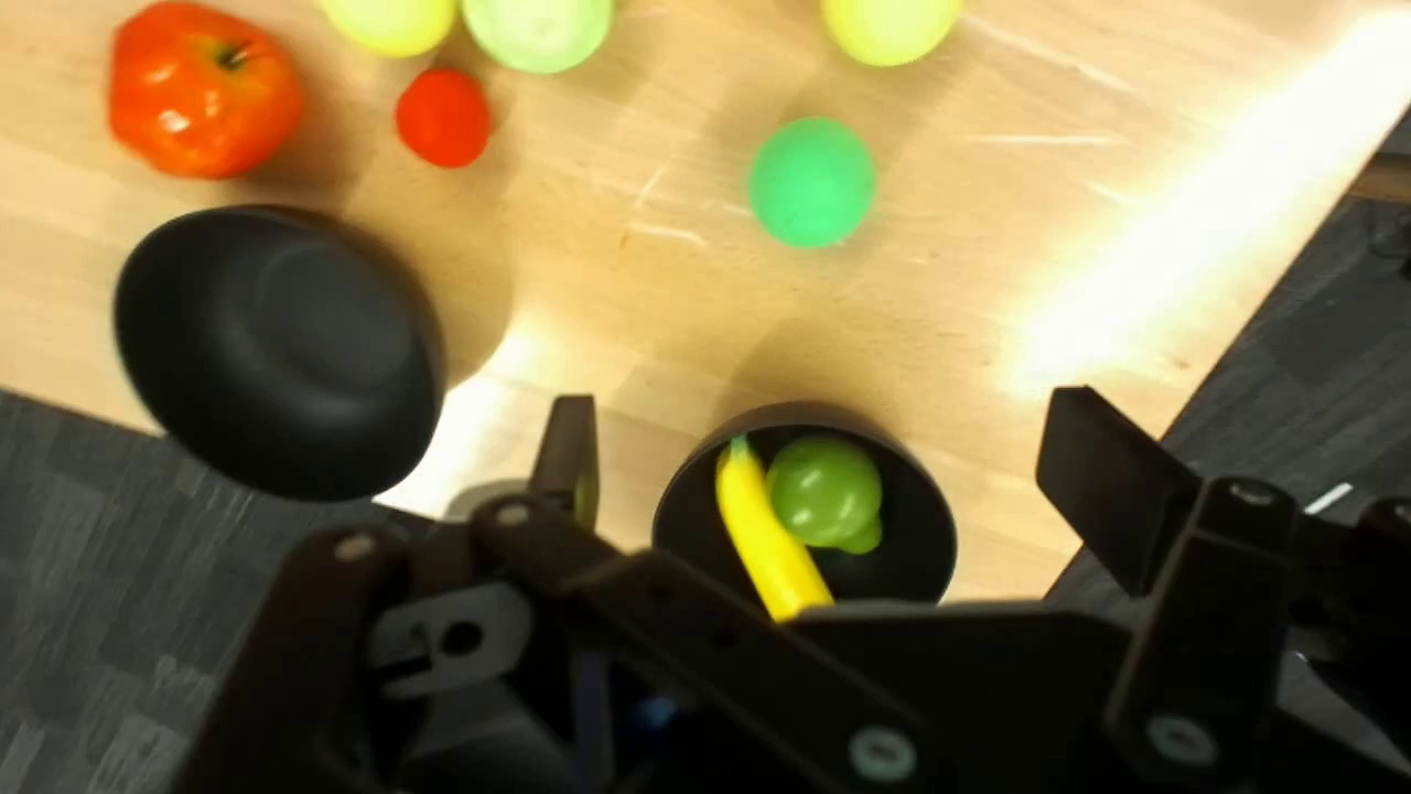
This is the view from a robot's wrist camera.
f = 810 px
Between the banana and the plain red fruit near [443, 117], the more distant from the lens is the banana.
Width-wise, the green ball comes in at 61 mm.
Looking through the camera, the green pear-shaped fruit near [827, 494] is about 445 mm away.
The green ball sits 378 mm from the camera.
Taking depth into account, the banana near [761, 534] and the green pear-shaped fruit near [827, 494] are 44 mm apart.
